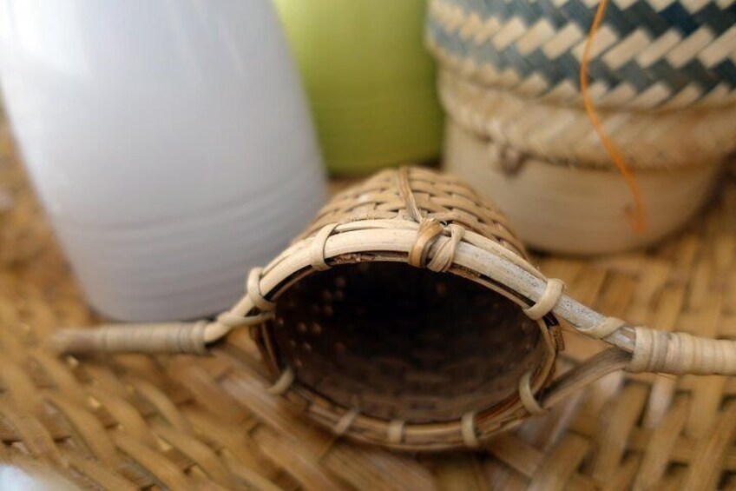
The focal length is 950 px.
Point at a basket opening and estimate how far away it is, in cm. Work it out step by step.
Position in the image: (404, 340)
Edge pixels: (274, 327), (542, 358)
Size in the image = sqrt((542 - 274)^2 + (358 - 327)^2) = 270 px
Real size: about 7.4 cm
Depth = focal length * real size / size in the image = 950 * 7.4 / 270 = 26.0 cm
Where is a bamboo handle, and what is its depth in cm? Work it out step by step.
Position in the image: (134, 340)
Edge pixels: (52, 341), (203, 336)
Size in the image = sqrt((203 - 52)^2 + (341 - 336)^2) = 151 px
Real size: about 4.1 cm
Depth = focal length * real size / size in the image = 950 * 4.1 / 151 = 25.8 cm
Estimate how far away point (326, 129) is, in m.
0.351
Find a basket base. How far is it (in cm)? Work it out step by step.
Position in the image: (577, 198)
Edge pixels: (447, 169), (692, 214)
Size in the image = sqrt((692 - 447)^2 + (214 - 169)^2) = 249 px
Real size: about 7.9 cm
Depth = focal length * real size / size in the image = 950 * 7.9 / 249 = 30.1 cm
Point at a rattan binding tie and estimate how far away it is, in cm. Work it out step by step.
Position in the image: (320, 248)
Edge pixels: (315, 269), (328, 223)
Size in the image = sqrt((328 - 315)^2 + (269 - 223)^2) = 48 px
Real size: about 1.1 cm
Depth = focal length * real size / size in the image = 950 * 1.1 / 48 = 21.8 cm
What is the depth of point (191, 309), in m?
0.291
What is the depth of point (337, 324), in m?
0.268
